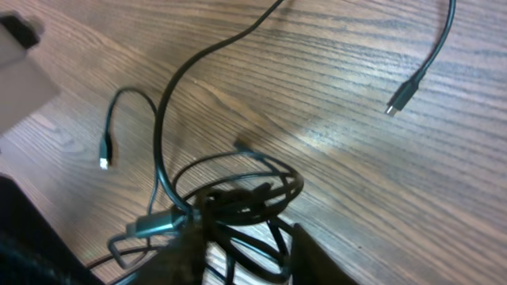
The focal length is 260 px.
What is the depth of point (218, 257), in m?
0.297
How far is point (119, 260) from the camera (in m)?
0.363
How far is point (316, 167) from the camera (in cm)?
24.6
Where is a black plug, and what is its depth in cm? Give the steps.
Location: (106, 142)
Edge pixels: (105, 132), (105, 169)
Apparent size = 169 - 132 = 37 px
True size ≈ 5.3 cm
Distance = focal length * true size / apparent size = 260 * 5.3 / 37 = 37.2 cm
